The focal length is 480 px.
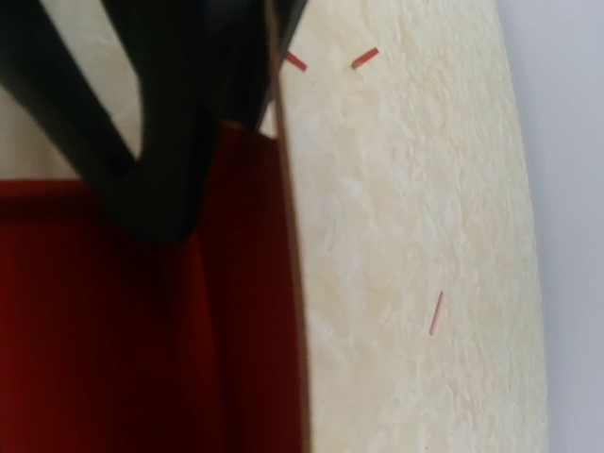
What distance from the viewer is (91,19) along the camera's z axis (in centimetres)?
16.2

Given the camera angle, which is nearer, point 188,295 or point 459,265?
point 188,295

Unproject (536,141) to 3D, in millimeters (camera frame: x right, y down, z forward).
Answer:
(291, -104, 545)

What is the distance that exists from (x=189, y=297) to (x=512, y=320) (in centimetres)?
38.2

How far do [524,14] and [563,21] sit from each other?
5.2cm

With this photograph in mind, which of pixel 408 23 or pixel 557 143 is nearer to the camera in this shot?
pixel 408 23

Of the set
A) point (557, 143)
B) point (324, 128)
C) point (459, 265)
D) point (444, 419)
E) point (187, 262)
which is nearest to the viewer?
point (187, 262)

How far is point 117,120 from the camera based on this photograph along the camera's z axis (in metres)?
0.168

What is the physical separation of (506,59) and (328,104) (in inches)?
15.39

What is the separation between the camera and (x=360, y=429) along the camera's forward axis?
0.252m

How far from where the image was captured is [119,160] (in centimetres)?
8.8

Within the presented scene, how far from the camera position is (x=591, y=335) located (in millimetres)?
510

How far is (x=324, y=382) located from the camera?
23.4 centimetres

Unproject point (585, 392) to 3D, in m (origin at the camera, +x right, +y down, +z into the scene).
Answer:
(0.348, 0.200, 0.513)

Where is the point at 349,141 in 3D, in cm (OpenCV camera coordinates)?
(3.0, -4.9, 27.4)

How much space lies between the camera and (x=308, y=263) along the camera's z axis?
23.5 cm

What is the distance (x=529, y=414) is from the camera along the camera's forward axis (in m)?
0.473

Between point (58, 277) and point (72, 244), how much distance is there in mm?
12

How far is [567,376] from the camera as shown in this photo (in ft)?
1.731

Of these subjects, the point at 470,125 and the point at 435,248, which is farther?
the point at 470,125

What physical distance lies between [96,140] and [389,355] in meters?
0.235

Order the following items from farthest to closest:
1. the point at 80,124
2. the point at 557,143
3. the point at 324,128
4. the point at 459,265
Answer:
the point at 557,143 → the point at 459,265 → the point at 324,128 → the point at 80,124

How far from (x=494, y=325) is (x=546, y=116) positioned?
284 millimetres
